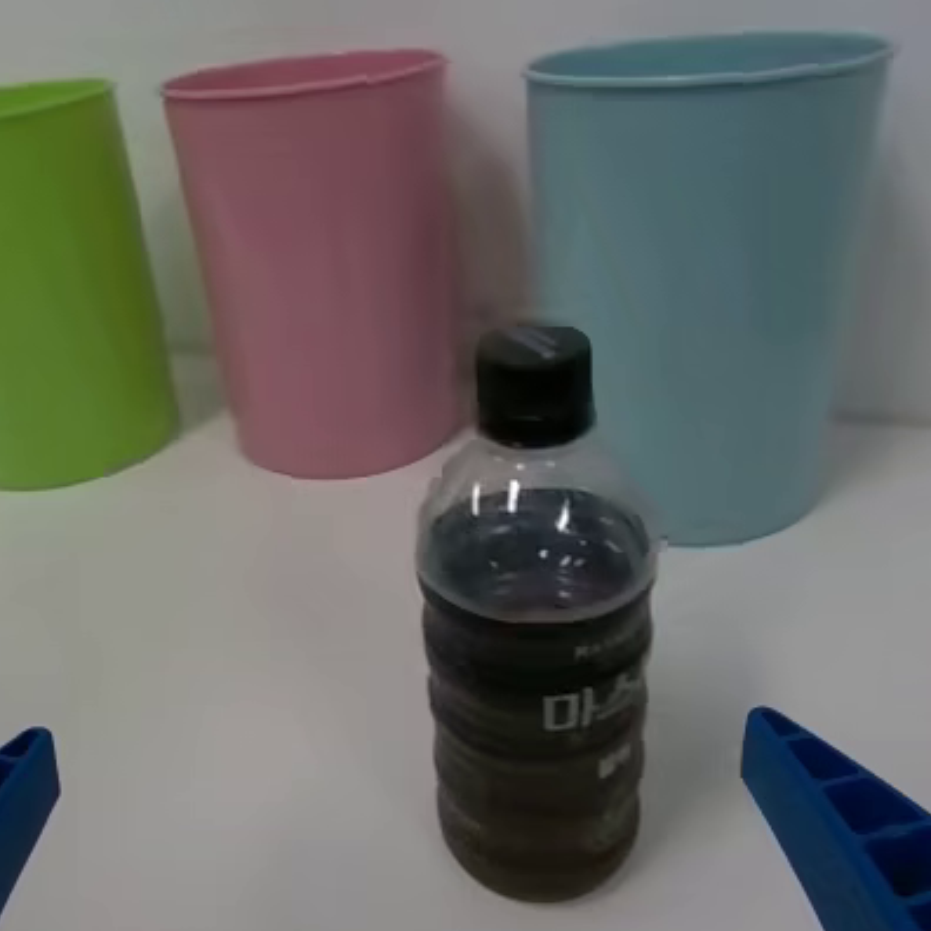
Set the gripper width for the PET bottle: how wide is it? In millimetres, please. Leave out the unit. 62
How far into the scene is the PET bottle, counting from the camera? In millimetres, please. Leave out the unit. 238
